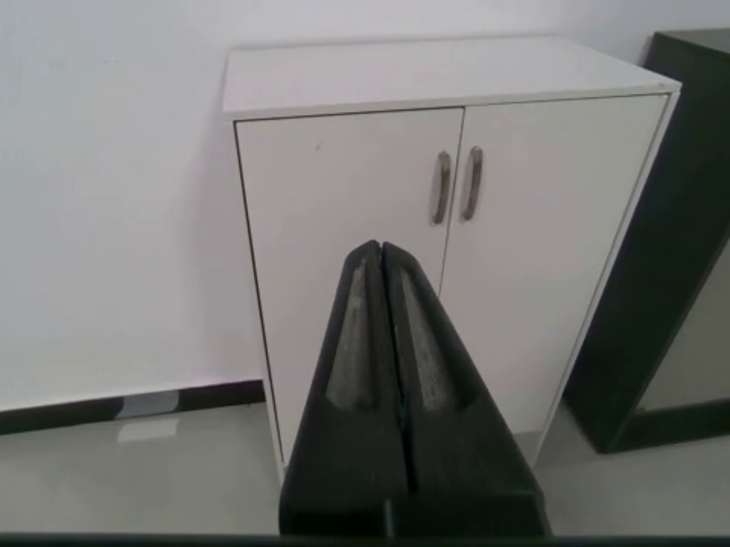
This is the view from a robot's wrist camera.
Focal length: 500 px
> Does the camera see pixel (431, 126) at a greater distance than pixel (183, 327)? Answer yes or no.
No.
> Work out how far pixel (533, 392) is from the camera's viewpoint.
I'd say 1101 mm.
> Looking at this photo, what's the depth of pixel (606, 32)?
Approximately 968 mm.
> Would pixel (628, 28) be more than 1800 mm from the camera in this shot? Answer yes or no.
No.
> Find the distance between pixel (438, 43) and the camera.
Roughly 906 mm.
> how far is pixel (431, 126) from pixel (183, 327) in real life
I'd say 836 mm.
